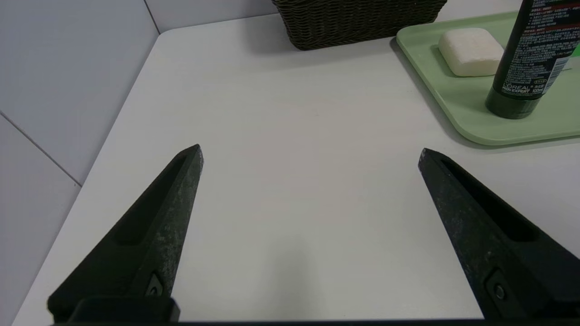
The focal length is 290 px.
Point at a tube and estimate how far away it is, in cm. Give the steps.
Pixel: (544, 37)
Endpoints: (506, 45), (564, 67)
Size in the image = sqrt((564 - 506)**2 + (67 - 45)**2) = 62 px
Real size ~ 5.7 cm
Distance from the camera = focal length * real size / size in the image = 290 * 5.7 / 62 = 26.7 cm
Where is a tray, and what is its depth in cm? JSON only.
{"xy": [460, 92], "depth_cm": 36.0}
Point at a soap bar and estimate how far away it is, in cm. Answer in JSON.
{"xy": [472, 51], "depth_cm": 36.9}
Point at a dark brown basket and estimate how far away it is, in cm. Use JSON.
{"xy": [327, 23], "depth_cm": 43.5}
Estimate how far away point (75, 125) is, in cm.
34.1
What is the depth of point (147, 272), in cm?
7.2
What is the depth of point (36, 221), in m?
0.27
